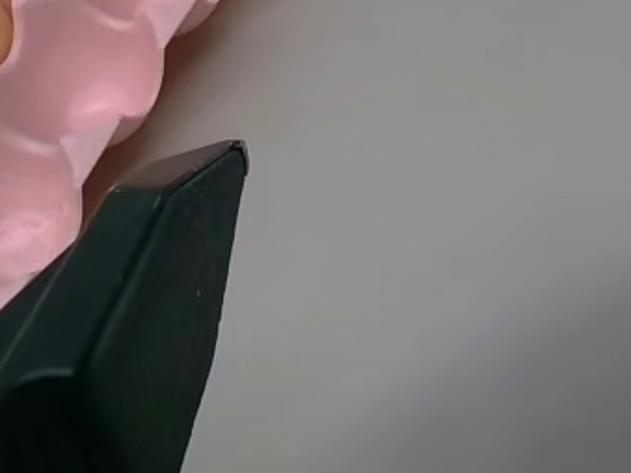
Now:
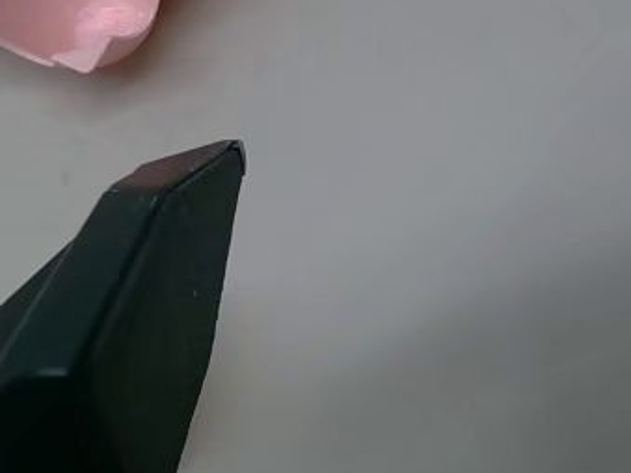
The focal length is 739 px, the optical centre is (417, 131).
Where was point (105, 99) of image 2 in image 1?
hidden
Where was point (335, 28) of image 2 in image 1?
[275, 226]
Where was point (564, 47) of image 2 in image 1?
[516, 226]
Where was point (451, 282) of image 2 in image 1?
out of view
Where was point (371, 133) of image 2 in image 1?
[323, 346]
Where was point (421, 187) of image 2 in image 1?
[383, 405]
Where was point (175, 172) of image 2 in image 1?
on the gripper
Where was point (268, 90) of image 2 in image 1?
hidden
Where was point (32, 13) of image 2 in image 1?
out of view
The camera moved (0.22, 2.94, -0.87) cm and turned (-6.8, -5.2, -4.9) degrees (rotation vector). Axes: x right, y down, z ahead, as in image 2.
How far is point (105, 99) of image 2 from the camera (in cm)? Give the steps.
Match in image 1: hidden, so can't triangulate
Estimated depth ≈ 20.5 cm
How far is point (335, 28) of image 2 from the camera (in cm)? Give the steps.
Match in image 1: (275, 226)
Lens distortion: small
Corrected for the turn = (275, 226) rotated by (6.8, 5.2, 4.9) degrees = (341, 128)
Parallax in y = 128 − 28 = 100 px
Pixels from centre = 128 − 131 = -3 px
Depth = (focal length × move down − pixels from centre × move ahead) / parallax = (739 × 2.94 − (-3) × (-0.87)) / 100 = (2172.66 − 2.61) / 100 = 2170.05 / 100 = 21.7 cm
